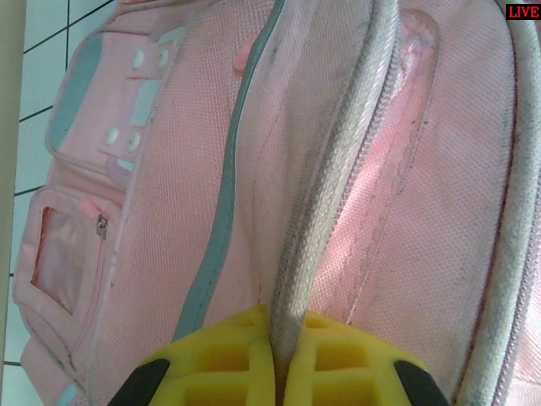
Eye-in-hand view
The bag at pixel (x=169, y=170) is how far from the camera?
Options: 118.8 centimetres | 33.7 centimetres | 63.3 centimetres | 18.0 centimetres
18.0 centimetres

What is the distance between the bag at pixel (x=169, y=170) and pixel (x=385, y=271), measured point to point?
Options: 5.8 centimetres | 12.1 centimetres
12.1 centimetres

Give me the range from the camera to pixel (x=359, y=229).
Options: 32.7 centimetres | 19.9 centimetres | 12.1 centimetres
12.1 centimetres

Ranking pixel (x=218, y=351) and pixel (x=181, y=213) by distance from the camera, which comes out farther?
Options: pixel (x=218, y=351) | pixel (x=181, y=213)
pixel (x=181, y=213)

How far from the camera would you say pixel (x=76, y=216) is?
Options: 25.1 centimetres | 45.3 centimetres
25.1 centimetres

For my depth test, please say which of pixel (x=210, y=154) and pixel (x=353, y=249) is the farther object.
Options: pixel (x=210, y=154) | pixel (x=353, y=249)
pixel (x=210, y=154)

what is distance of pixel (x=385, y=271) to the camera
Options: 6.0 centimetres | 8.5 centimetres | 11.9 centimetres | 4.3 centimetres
11.9 centimetres

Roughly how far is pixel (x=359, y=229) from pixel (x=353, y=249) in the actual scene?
0.8 centimetres.

